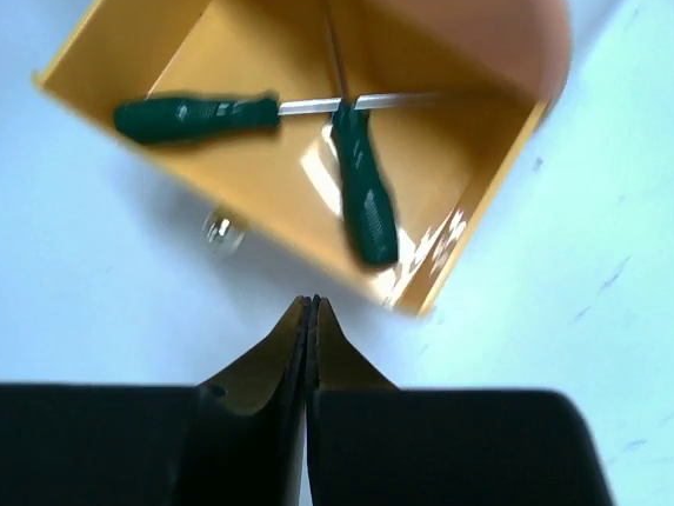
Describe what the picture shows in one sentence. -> A dark gripper points toward a yellow drawer that holds two tools with green handles and metal shafts, above a pale marbled surface.
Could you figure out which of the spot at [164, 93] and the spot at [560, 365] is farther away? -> The spot at [560, 365]
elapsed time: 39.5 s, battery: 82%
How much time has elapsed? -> 39.5 seconds
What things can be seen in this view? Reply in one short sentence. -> A yellow drawer with a clear knob, two green-handled tools and a dark gripper on a pale surface.
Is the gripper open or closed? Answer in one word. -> Closed
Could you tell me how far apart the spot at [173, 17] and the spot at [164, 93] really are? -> About 4.5 cm
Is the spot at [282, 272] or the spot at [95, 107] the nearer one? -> The spot at [95, 107]
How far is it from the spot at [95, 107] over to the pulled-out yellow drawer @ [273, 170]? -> About 10.6 cm
